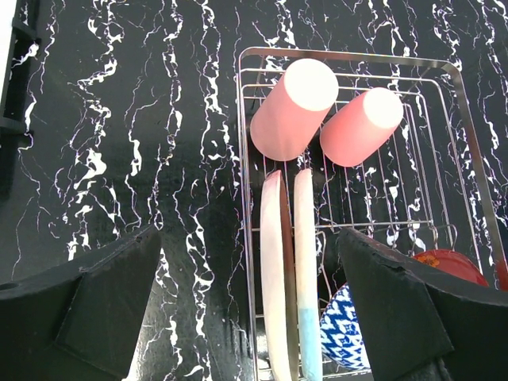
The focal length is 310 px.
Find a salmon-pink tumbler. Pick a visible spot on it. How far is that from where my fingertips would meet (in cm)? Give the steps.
Where the fingertips would meet: pixel (251, 233), depth: about 14.9 cm
Salmon-pink tumbler: pixel (286, 121), depth: about 34.3 cm
Ahead = object depth - fingertip depth = 34.3 - 14.9 = 19.4 cm
Right of the fingertips: about 3.7 cm
Down from the fingertips: about -9.9 cm
Straight-line distance = sqrt(ahead^2 + right^2 + down^2) = sqrt(19.4^2 + 3.7^2 + (-9.9)^2) = 22.1 cm
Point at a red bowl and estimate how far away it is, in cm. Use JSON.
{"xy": [452, 262], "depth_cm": 36.5}
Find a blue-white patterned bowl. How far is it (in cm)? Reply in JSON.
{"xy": [343, 345], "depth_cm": 31.8}
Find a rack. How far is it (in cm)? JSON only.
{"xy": [409, 196], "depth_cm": 48.8}
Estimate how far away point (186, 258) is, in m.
0.408
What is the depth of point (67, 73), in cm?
43.6
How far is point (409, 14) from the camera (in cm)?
58.0
